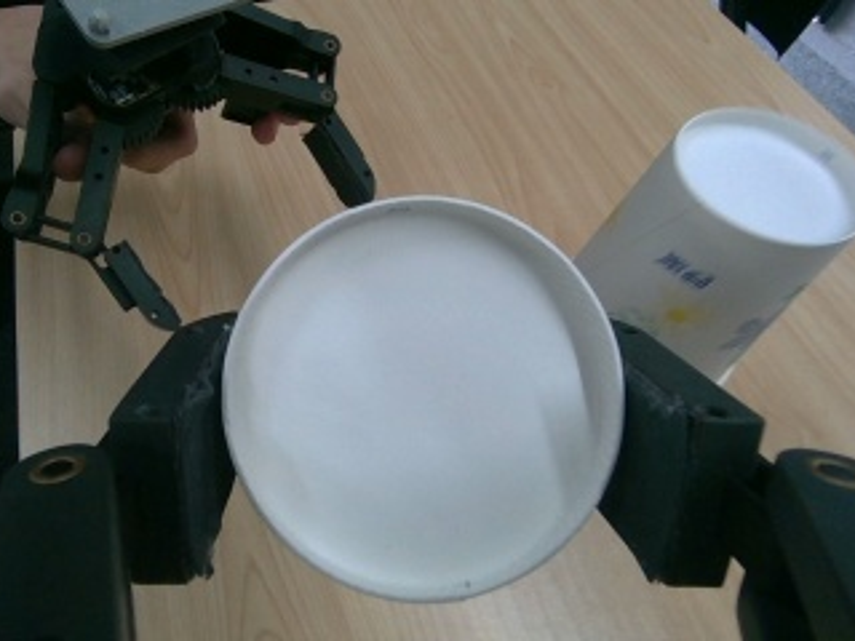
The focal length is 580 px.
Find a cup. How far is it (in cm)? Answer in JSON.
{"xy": [746, 206], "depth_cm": 15.5}
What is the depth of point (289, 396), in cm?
8.5
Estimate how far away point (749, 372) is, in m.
0.33
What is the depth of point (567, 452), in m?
0.08
